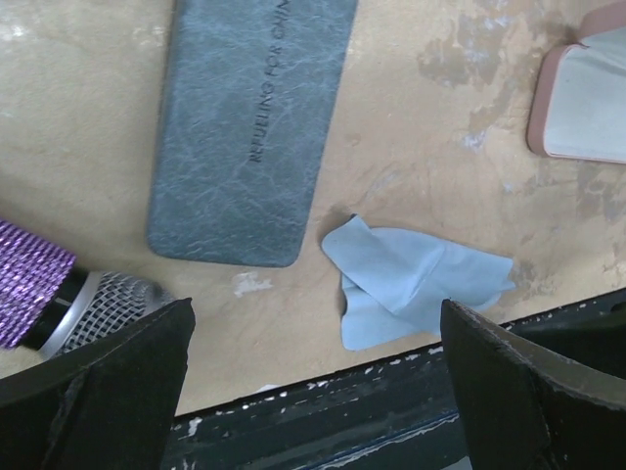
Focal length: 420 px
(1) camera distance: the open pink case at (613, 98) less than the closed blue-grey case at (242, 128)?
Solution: Nope.
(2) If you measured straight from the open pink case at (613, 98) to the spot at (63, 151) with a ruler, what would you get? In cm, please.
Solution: 34.8 centimetres.
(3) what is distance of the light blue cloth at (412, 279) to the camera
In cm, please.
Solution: 25.1 centimetres.
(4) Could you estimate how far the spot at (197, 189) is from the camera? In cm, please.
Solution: 16.7 centimetres.
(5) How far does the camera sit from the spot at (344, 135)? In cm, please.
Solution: 22.2 centimetres.
